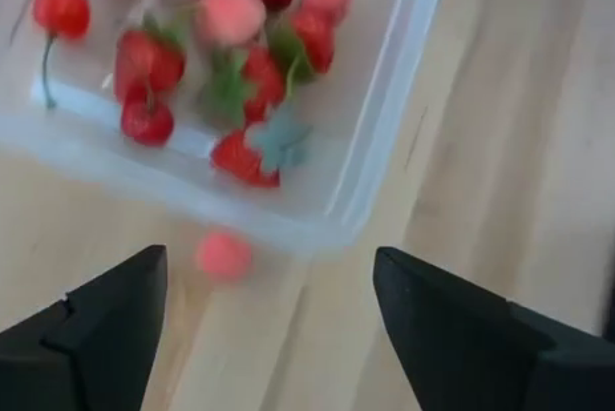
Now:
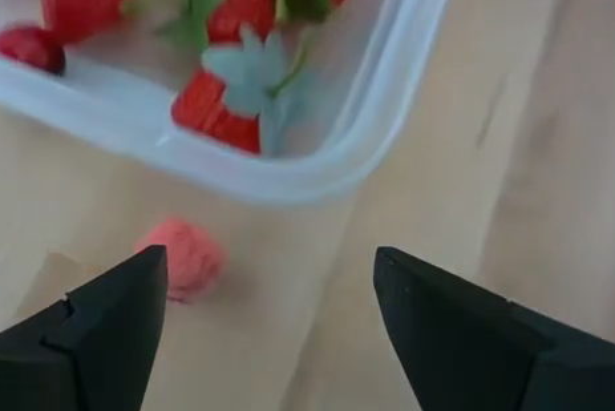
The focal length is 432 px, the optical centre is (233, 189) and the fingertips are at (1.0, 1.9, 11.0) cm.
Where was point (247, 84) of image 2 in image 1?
[272, 149]
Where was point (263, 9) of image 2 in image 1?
[278, 90]
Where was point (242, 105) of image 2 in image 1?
[269, 166]
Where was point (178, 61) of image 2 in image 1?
[213, 117]
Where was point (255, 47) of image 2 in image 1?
[275, 121]
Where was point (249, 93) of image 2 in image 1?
[272, 154]
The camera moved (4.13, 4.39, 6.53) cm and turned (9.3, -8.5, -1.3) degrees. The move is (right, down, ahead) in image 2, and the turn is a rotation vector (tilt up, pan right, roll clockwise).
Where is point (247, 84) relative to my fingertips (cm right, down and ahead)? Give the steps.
Match in image 1: (272, 149)
Lens distortion: small
Without the rotation = (272, 149) rotated by (-9.3, 8.5, 1.3) degrees = (338, 221)
Shift in y = 221 - 84 = 137 px
Pixels from centre = 221 - 189 = 32 px
Depth = (focal length · move down - pixels from centre · move ahead) / shift = (432 · 4.39 - 32 · 6.53) / 137 = (1896.48 - 208.96) / 137 = 1687.52 / 137 = 12.3 cm
Right of the camera = (x - centre x) · depth / focal length = (247 - 233) · 12.3 / 432 = 0.4 cm
Down from the camera = (y - centre y) · depth / focal length = (84 - 189) · 12.3 / 432 = -3.0 cm
Offset = (right, down, depth) - fingertips = (0.4, -3.0, 12.3) - (1.0, 1.9, 11.0) = (-0.6, -4.9, 1.3) cm
Between the fingers? no
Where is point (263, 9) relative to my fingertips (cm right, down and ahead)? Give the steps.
Match in image 1: (278, 90)
Lens distortion: small
Without the rotation = (278, 90) rotated by (-9.3, 8.5, 1.3) degrees = (344, 162)
Shift in y = 162 - 9 = 153 px
Pixels from centre = 162 - 189 = -27 px
Depth = (focal length · move down - pixels from centre · move ahead) / shift = (432 · 4.39 - (-27) · 6.53) / 153 = (1896.48 - (-176.31)) / 153 = 2072.79 / 153 = 13.5 cm
Right of the camera = (x - centre x) · depth / focal length = (263 - 233) · 13.5 / 432 = 0.9 cm
Down from the camera = (y - centre y) · depth / focal length = (9 - 189) · 13.5 / 432 = -5.6 cm
Offset = (right, down, depth) - fingertips = (0.9, -5.6, 13.5) - (1.0, 1.9, 11.0) = (-0.1, -7.5, 2.5) cm
Between the fingers? no
